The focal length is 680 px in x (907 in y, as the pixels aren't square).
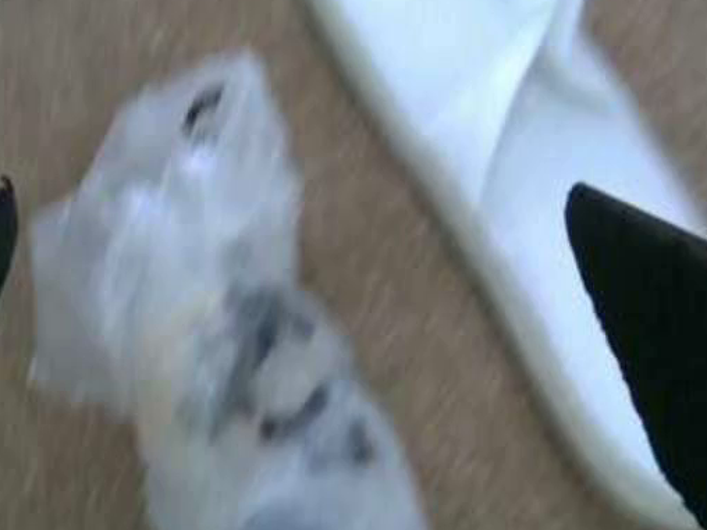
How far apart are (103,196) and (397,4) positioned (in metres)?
0.135

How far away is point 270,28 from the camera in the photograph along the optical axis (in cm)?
27.8

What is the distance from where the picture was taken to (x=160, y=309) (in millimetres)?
179

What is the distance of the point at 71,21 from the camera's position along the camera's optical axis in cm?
25.7

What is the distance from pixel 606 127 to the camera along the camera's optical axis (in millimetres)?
271

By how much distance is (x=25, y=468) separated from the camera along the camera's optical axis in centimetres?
20.6

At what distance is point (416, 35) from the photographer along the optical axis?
26.6 cm

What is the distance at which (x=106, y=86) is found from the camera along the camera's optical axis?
0.253 metres

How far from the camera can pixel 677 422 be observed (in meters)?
0.105

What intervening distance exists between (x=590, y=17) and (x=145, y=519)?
24.7 cm

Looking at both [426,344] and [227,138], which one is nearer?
[227,138]

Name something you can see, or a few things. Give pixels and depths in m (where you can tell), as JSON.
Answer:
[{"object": "flat white slipper", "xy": [489, 75], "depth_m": 0.263}, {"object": "crumpled clear plastic wrapper", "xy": [224, 354]}]

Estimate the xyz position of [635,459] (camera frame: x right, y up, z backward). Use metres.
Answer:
(0.090, -0.047, -0.241)

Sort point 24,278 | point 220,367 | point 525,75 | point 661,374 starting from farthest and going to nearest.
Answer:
1. point 525,75
2. point 24,278
3. point 220,367
4. point 661,374

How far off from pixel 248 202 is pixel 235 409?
4.2 cm

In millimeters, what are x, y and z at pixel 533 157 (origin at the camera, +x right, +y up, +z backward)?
(65, 30, -262)

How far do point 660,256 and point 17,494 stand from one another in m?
0.188

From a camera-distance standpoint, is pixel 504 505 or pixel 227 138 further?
pixel 504 505
